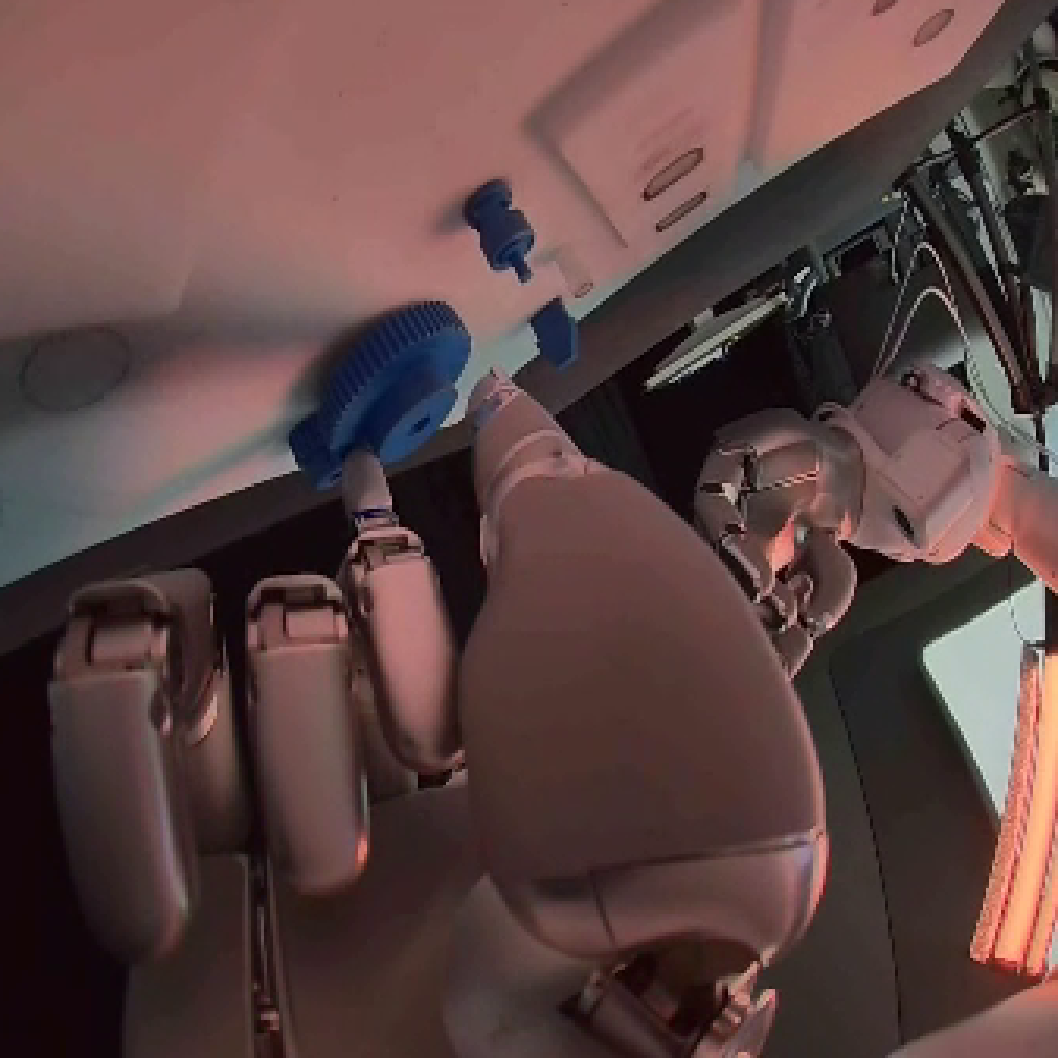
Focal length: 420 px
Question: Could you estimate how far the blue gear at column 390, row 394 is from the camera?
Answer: 0.134 meters.

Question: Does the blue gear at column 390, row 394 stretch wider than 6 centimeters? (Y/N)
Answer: N.

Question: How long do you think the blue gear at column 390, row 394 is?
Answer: 0.076 meters.

